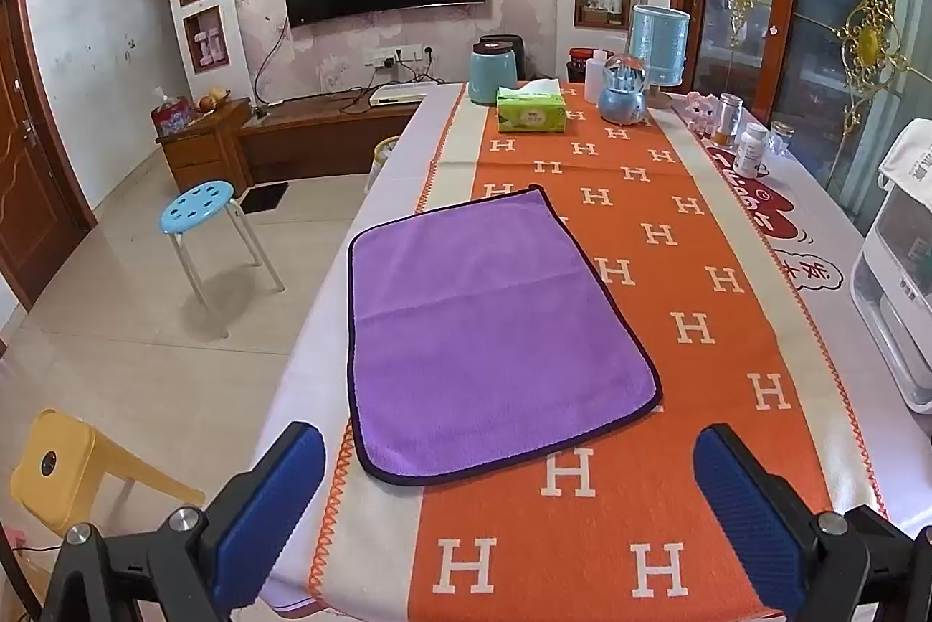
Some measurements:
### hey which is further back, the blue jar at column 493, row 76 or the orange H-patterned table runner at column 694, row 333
the blue jar

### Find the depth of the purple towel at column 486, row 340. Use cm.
I'd say 44.5 centimetres.

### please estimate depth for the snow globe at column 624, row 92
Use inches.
The snow globe at column 624, row 92 sits about 32.5 inches away.

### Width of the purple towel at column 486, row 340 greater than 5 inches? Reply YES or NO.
YES

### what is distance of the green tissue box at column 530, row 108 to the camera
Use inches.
The camera is 30.9 inches from the green tissue box at column 530, row 108.

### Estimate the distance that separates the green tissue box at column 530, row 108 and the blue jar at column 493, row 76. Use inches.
Roughly 7.1 inches.

